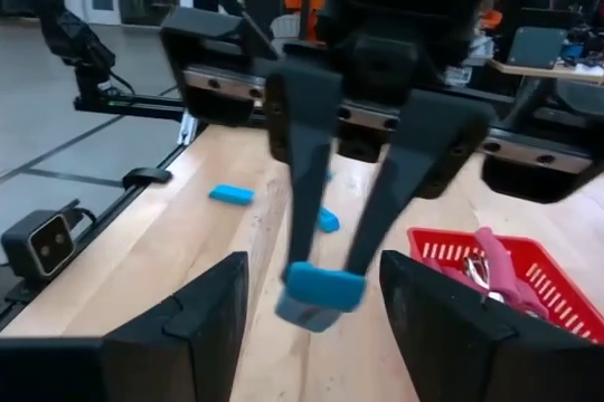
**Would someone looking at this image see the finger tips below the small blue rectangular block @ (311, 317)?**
No.

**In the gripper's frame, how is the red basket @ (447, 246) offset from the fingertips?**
Shift 13.7cm to the right, 9.0cm down and 18.5cm forward.

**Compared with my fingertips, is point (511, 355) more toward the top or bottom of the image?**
Point (511, 355) is closer to the bottom edge than the fingertips.

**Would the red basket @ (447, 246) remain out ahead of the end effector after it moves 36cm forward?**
no

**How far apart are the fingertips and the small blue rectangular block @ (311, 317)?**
It's 1.6cm.

